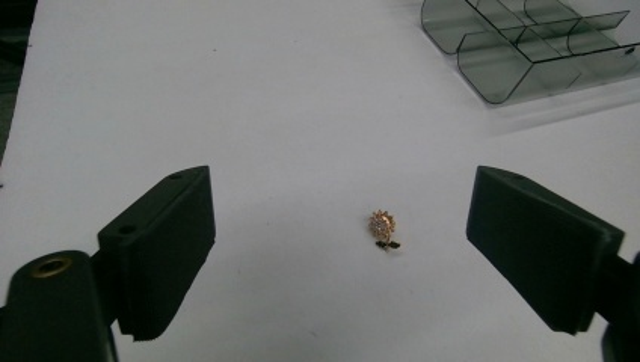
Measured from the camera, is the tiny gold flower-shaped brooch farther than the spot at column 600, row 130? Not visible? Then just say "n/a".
No
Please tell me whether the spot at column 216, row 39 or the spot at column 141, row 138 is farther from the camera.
The spot at column 216, row 39 is further away.
